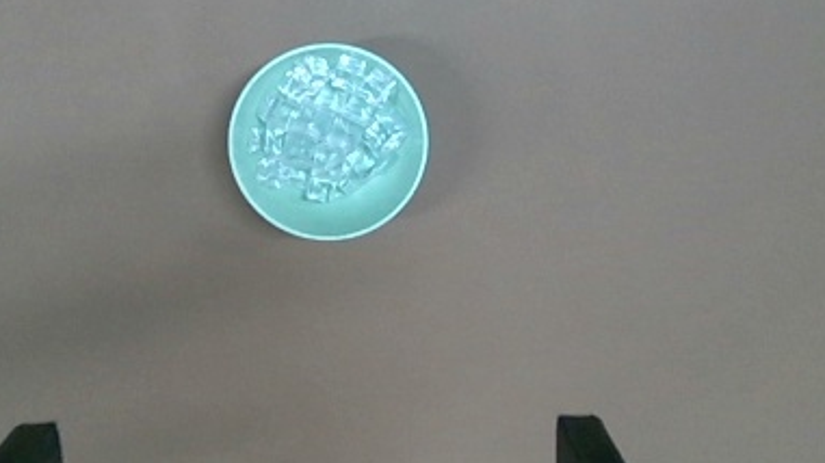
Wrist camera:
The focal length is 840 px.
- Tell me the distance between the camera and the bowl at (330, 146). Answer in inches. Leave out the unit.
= 23.2
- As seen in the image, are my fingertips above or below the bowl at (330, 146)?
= below
